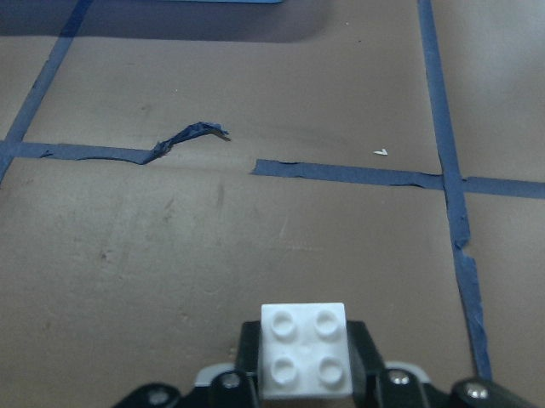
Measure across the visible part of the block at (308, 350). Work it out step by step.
True span ≈ 3.1 cm
Edges: (260, 351), (348, 350)
Span in the image = √((348 − 260)² + (351 − 350)²) = 88 px
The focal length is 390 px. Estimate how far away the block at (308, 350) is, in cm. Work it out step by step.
Depth = focal length × true span ÷ span in the image = 390 × 3.1 ÷ 88 = 13.7 cm
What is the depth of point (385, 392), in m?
0.107
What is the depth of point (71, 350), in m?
0.165
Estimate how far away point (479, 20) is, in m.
0.274
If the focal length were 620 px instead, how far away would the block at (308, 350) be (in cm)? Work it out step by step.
Depth = focal length × true span ÷ span in the image = 620 × 3.1 ÷ 88 = 21.8 cm
